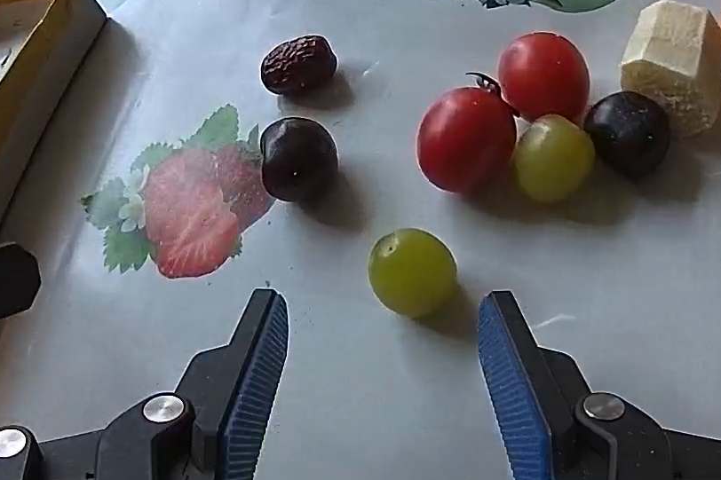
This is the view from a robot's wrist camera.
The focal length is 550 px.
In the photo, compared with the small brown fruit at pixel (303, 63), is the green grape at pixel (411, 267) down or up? Down.
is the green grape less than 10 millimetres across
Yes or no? No.
